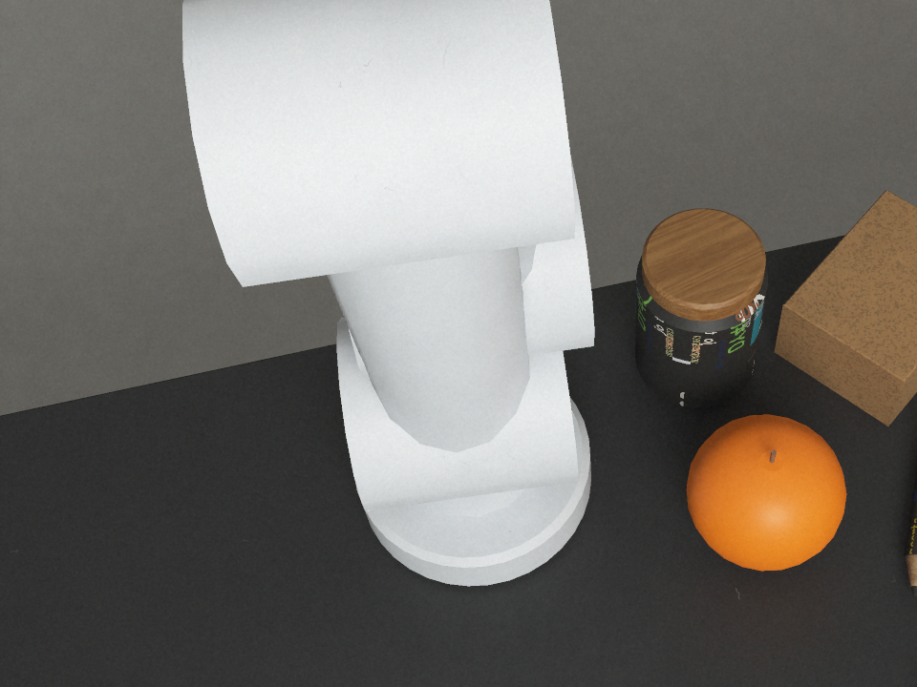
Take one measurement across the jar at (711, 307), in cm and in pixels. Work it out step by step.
Actual span: about 6.6 cm
Opposite edges: (636, 306), (763, 309)
Span in the image = sqrt((763 - 636)^2 + (309 - 306)^2) = 127 px
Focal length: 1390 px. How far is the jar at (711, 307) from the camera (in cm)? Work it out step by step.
Distance = focal length * actual span / span in the image = 1390 * 6.6 / 127 = 72.2 cm
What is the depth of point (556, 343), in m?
0.630
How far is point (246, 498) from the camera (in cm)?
79.6
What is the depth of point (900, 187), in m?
1.737
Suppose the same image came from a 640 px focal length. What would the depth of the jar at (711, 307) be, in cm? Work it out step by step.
Distance = focal length * actual span / span in the image = 640 * 6.6 / 127 = 33.3 cm
